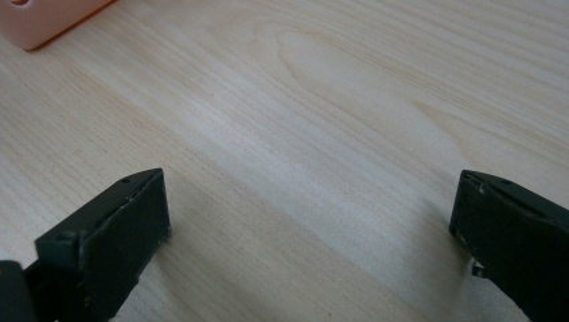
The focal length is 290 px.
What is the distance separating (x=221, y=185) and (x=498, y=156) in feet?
0.342

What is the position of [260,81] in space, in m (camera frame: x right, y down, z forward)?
(-0.011, -0.034, 0.127)

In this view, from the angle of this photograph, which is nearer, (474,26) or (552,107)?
(552,107)

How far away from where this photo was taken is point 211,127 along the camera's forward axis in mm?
117

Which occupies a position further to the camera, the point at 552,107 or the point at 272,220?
the point at 552,107

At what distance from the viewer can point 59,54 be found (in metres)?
0.135

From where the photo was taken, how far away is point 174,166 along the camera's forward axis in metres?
0.109

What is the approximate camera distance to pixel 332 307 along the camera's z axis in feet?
0.288

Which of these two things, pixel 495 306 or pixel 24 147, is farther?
pixel 24 147

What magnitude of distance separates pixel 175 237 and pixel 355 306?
0.061 meters

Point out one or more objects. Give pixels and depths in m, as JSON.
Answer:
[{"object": "basket", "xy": [41, 22], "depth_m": 0.127}]

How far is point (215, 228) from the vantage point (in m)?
0.099

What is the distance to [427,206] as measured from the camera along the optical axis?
10.2 centimetres

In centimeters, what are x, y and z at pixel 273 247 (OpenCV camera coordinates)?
(-0.4, 2.8, 9.6)

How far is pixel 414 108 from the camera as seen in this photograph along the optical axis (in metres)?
0.120

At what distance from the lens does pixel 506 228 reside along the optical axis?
0.066m

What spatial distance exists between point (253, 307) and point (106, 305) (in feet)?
0.138

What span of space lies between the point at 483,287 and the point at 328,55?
0.347ft
